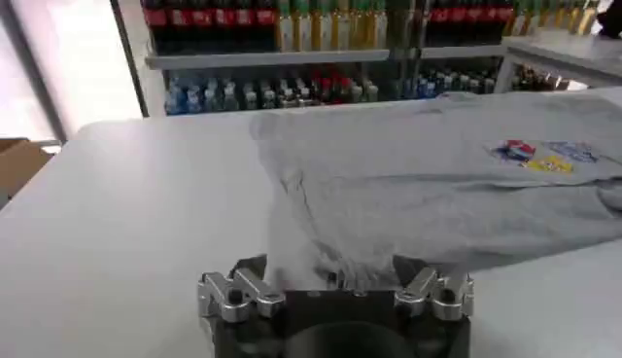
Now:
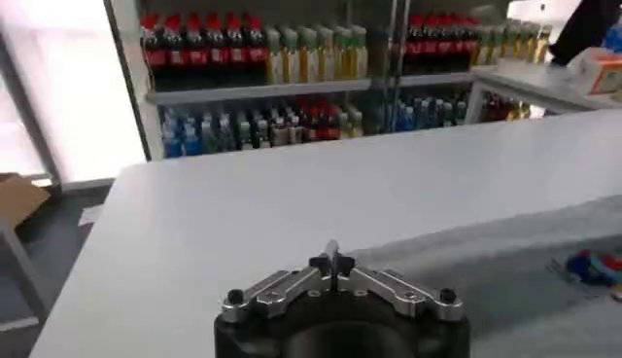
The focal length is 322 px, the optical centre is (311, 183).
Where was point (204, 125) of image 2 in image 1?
[208, 92]
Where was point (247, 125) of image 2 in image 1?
[254, 95]
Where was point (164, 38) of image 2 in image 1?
out of view
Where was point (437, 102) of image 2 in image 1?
[462, 78]
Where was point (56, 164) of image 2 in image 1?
[65, 130]
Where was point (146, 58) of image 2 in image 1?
[147, 18]
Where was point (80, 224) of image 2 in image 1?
hidden
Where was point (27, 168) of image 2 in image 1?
[36, 134]
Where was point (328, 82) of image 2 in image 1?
[343, 51]
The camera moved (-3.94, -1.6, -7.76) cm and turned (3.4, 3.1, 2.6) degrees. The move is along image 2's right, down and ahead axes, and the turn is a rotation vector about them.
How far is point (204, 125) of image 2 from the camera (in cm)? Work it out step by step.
In image 1: (208, 92)
Lens distortion: small
With the camera's turn undone = (208, 92) rotated by (-3.4, -3.1, -2.6) degrees = (186, 116)
Disparity in x = 186 - 204 = -18 px
Pixels from centre = 186 - 311 = -125 px
Depth = (focal length * move right - pixels from centre * move ahead) / disparity = (322 * (-3.94) - (-125) * (-7.76)) / (-18) = (-1268.68 - 970) / (-18) = -2238.68 / (-18) = 124.4 cm
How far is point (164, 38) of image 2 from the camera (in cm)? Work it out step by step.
In image 1: out of view, so can't triangulate
Depth by eye ≈ 111.1 cm
